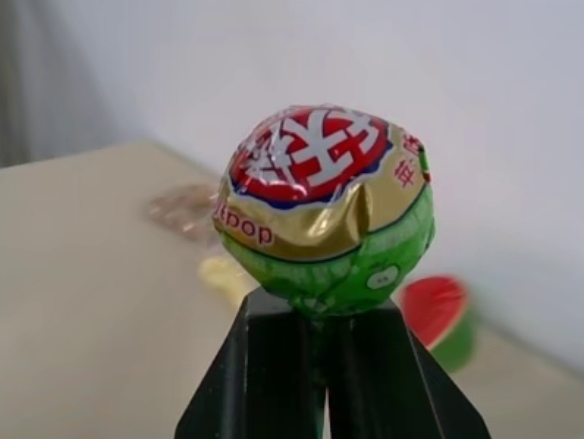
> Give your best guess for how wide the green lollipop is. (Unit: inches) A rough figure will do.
around 1 inch
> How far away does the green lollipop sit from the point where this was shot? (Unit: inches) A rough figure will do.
around 3 inches
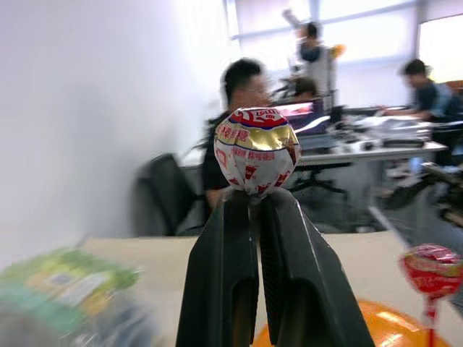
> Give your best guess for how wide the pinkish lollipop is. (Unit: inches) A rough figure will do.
around 1 inch
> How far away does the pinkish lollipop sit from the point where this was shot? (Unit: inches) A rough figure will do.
around 3 inches
